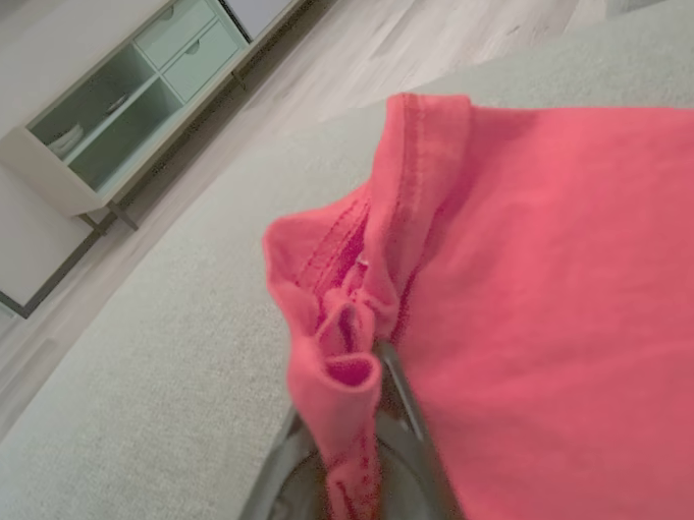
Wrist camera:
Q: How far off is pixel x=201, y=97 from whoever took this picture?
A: The camera sees pixel x=201, y=97 at a depth of 2.20 m.
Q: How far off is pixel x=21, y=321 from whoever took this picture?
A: The camera sees pixel x=21, y=321 at a depth of 2.03 m.
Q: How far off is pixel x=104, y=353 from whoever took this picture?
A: The camera sees pixel x=104, y=353 at a depth of 0.37 m.
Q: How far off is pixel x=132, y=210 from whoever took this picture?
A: The camera sees pixel x=132, y=210 at a depth of 2.21 m.
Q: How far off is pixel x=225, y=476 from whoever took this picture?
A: The camera sees pixel x=225, y=476 at a depth of 0.20 m.
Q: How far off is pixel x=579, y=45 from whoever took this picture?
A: The camera sees pixel x=579, y=45 at a depth of 0.30 m.
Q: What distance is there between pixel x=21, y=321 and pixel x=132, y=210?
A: The 3D distance between pixel x=21, y=321 and pixel x=132, y=210 comes to 0.64 m.
